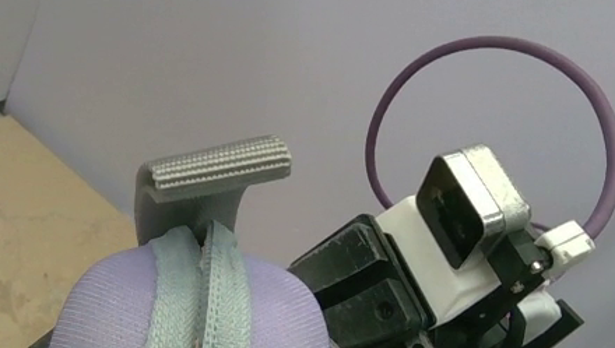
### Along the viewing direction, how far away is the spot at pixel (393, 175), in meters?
Maybe 0.863 m.

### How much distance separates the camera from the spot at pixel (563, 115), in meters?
Depth: 0.772 m.

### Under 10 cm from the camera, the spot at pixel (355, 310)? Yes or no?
no

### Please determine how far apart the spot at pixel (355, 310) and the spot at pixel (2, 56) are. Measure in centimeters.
roughly 94.3 cm

